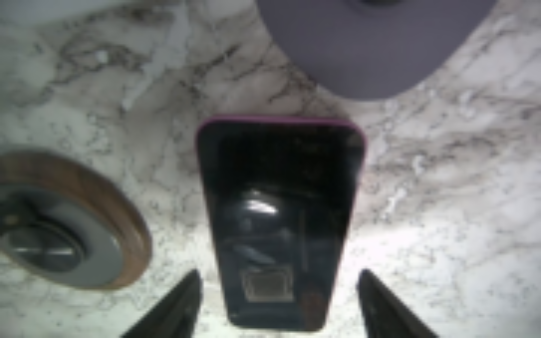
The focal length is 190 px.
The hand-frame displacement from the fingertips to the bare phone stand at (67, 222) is 109 mm to the left, 22 mm up and 14 mm forward.
